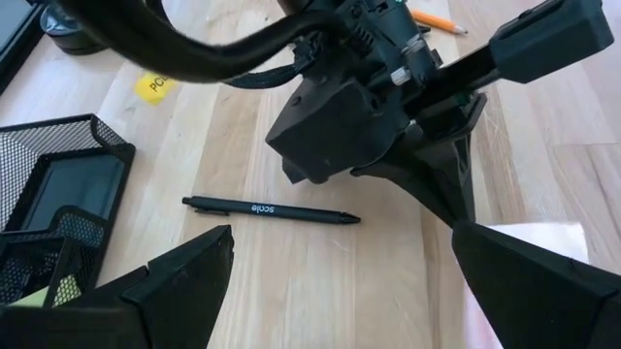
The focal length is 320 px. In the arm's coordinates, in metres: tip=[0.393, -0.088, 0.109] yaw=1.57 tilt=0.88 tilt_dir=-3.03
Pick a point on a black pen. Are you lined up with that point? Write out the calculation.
Black pen: at (208, 205)
Where the gripper would land if it went straight down: (353, 292)
Gap right in the image: about -0.113 m
Gap up in the image: about 0.070 m
Image right, in the arm's axes = (cos(yaw), sin(yaw)) = (cos(1.57), sin(1.57)) = (0.001, 1.000)
Image up, in the arm's axes = (-sin(yaw), cos(yaw)) = (-1.000, 0.001)
Move = gap right * image right + gap up * image up = -0.113 * (0.001, 1.000) + 0.070 * (-1.000, 0.001) = (-0.070, -0.113) m
New position = tip + move = (0.393, -0.088) + (-0.070, -0.113) = (0.323, -0.201) m
Length of the move = sqrt((-0.070)^2 + (-0.113)^2) = 0.133 m
Lined up (within 0.02 m)? 0.133 >= 0.02, so no
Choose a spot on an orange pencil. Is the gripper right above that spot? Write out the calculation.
Orange pencil: at (430, 19)
Where the gripper would land if it went straight down: (353, 292)
Gap right in the image: about 0.093 m
Gap up in the image: about 0.255 m
Image right, in the arm's axes = (cos(yaw), sin(yaw)) = (cos(1.57), sin(1.57)) = (0.001, 1.000)
Image up, in the arm's axes = (-sin(yaw), cos(yaw)) = (-1.000, 0.001)
Move = gap right * image right + gap up * image up = 0.093 * (0.001, 1.000) + 0.255 * (-1.000, 0.001) = (-0.255, 0.093) m
New position = tip + move = (0.393, -0.088) + (-0.255, 0.093) = (0.138, 0.005) m
Length of the move = sqrt((-0.255)^2 + 0.093^2) = 0.271 m
Lined up (within 0.02 m)? 0.271 >= 0.02, so no
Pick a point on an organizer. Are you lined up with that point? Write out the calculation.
Organizer: at (65, 155)
Where the gripper would land if it went straight down: (353, 292)
Gap right in the image: about -0.276 m
Gap up in the image: about 0.135 m
Image right, in the arm's axes = (cos(yaw), sin(yaw)) = (cos(1.57), sin(1.57)) = (0.001, 1.000)
Image up, in the arm's axes = (-sin(yaw), cos(yaw)) = (-1.000, 0.001)
Move = gap right * image right + gap up * image up = -0.276 * (0.001, 1.000) + 0.135 * (-1.000, 0.001) = (-0.135, -0.276) m
New position = tip + move = (0.393, -0.088) + (-0.135, -0.276) = (0.258, -0.364) m
Length of the move = sqrt((-0.135)^2 + (-0.276)^2) = 0.307 m
Lined up (within 0.02 m)? 0.307 >= 0.02, so no
